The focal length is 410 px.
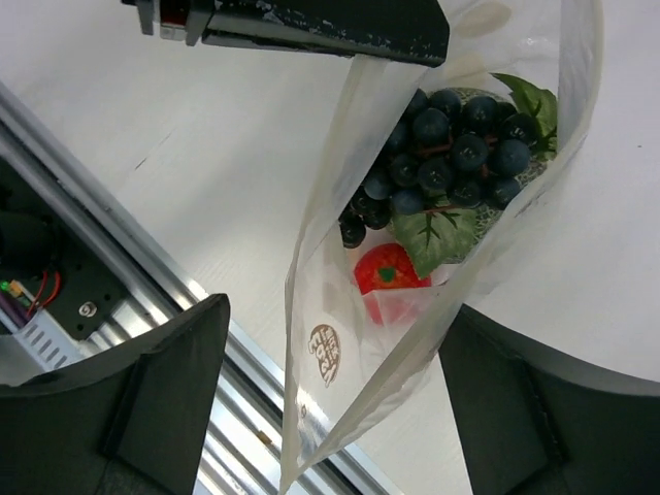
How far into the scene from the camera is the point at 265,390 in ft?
1.224

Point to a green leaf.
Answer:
[443,231]

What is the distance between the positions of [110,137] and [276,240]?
0.190 metres

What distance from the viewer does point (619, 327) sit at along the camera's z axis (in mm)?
340

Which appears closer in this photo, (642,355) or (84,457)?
(84,457)

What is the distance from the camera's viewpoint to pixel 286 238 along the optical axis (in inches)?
14.47

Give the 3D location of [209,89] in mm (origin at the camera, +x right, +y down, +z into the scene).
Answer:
(-115, -151, 372)

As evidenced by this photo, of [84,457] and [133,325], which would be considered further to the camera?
[133,325]

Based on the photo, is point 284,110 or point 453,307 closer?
point 453,307

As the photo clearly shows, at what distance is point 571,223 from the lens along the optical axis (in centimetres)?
34.3

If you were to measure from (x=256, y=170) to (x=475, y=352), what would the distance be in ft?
0.983

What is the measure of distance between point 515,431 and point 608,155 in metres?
0.341

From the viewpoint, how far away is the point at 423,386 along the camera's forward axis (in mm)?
356

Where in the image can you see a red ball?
(387, 278)

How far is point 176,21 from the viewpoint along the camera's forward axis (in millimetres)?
107

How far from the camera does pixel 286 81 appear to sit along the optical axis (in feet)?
1.196

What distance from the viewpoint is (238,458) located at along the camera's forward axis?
1.230 ft

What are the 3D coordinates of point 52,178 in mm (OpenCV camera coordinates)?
(-281, -73, 397)

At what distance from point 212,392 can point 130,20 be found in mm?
393
